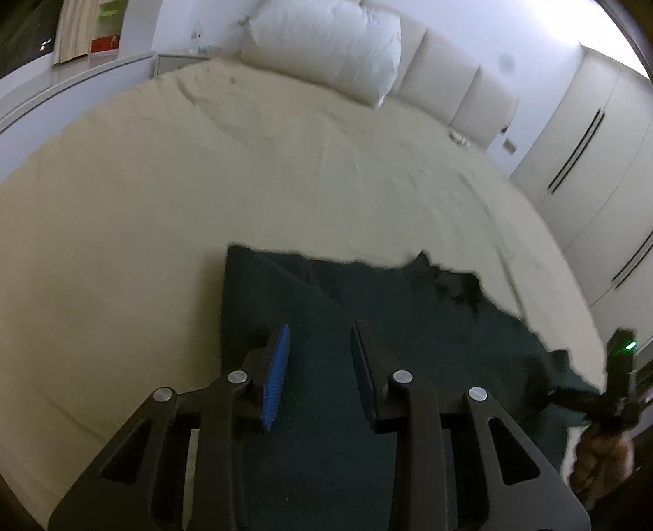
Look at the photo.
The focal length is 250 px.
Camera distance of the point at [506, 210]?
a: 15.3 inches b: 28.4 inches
b
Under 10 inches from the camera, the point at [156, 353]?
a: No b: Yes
b
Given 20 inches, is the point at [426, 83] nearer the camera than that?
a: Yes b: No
b
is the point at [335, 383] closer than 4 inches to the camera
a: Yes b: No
b
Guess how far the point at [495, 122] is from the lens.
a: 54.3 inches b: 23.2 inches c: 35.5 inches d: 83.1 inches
a
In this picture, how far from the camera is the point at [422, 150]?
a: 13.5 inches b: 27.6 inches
b
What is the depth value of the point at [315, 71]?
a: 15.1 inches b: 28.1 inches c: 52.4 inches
b
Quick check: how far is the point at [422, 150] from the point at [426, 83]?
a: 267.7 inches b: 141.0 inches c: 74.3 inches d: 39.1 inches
d
